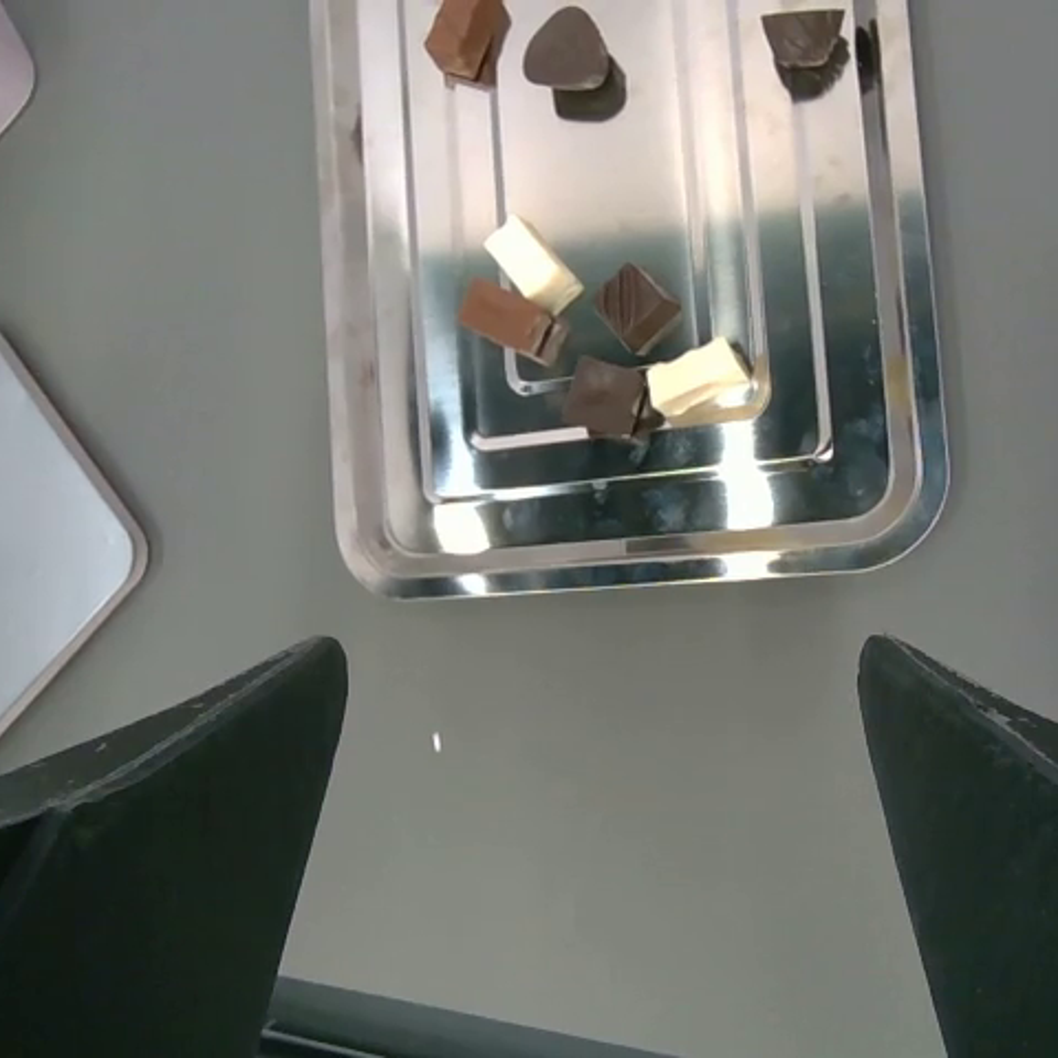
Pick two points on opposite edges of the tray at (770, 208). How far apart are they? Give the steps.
Physical size ≈ 25.8 cm
Opposite edges: (327, 301), (928, 274)
Apparent size = √((928 - 327)² + (301 - 274)²) = 602 px
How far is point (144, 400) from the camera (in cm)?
43.7
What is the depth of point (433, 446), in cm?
38.3
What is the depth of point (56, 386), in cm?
45.7
